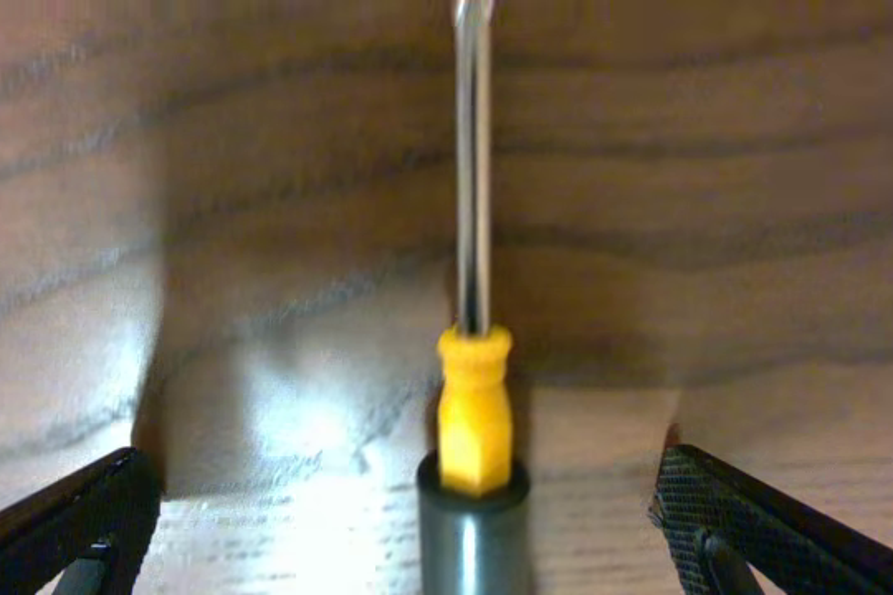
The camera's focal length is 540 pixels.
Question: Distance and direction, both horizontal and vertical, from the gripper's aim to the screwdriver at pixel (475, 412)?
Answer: right: 1.2cm, up: 2.3cm

